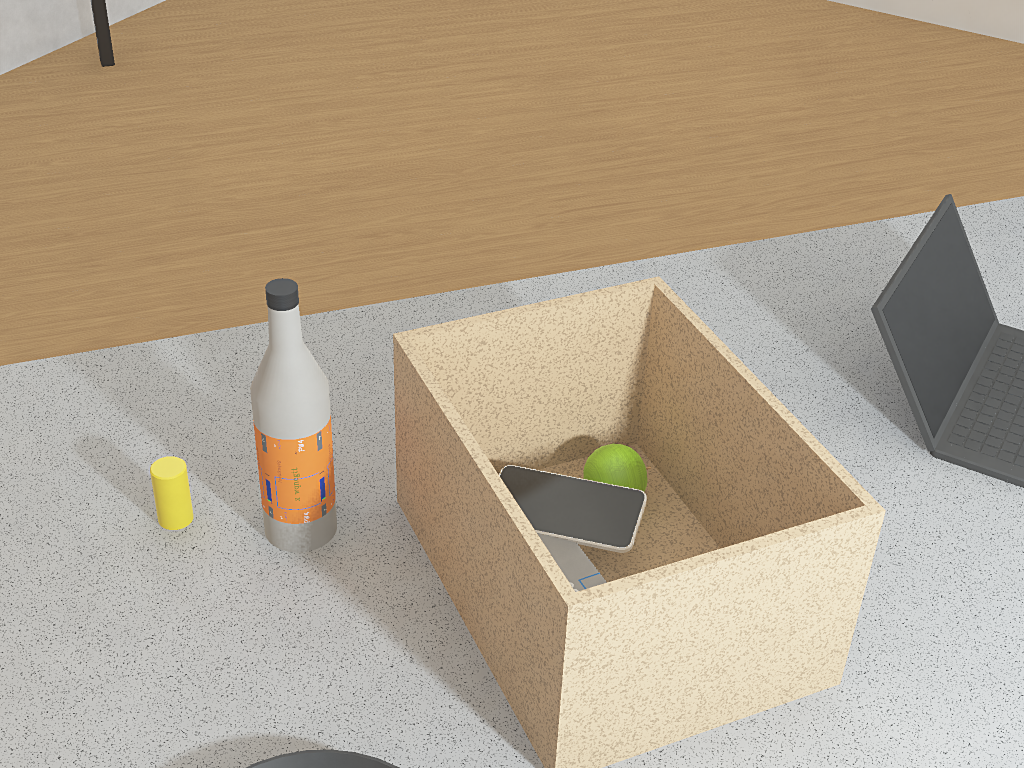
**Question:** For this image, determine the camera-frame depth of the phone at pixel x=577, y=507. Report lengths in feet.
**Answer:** 4.6

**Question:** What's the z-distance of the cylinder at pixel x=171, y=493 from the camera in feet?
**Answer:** 4.6

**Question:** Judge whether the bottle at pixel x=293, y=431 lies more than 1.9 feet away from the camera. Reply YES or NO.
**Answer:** YES.

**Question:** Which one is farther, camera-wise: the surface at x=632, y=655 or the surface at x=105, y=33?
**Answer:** surface at x=105, y=33

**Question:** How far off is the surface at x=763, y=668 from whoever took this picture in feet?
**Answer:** 4.0

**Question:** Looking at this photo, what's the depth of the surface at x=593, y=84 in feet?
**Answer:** 12.9

